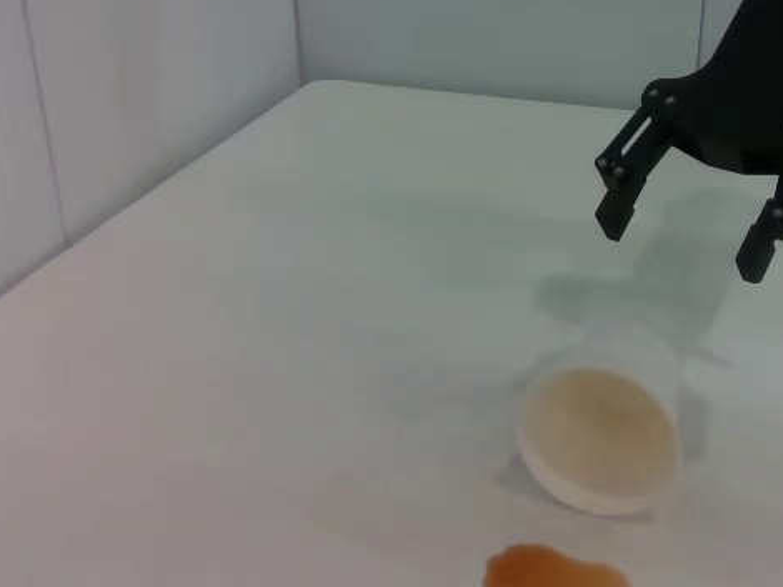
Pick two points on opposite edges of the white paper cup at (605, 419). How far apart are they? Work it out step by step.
Real size ~ 7.7 cm
Edges: (520, 419), (675, 419)
Apparent size = 675 - 520 = 155 px
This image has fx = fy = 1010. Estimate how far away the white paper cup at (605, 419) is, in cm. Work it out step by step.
Depth = focal length * real size / apparent size = 1010 * 7.7 / 155 = 50.2 cm
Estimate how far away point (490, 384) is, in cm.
53.9
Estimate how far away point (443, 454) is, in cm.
48.5
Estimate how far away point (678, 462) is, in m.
0.479
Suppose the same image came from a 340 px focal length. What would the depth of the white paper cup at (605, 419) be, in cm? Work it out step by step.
Depth = focal length * real size / apparent size = 340 * 7.7 / 155 = 16.9 cm
